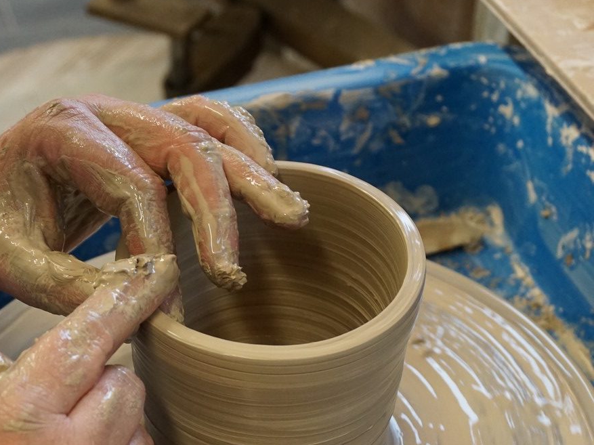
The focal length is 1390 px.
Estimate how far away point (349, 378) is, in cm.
52.6
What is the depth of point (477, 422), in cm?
63.4
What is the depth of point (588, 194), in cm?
73.6
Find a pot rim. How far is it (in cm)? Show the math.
Location: (326, 344)
Edges: (184, 348), (421, 240)
Size in pixels = √((421 - 184)² + (348 - 240)²) = 260 px
Real size ≈ 9.8 cm
Depth = focal length × real size / size in pixels = 1390 × 9.8 / 260 = 52.4 cm
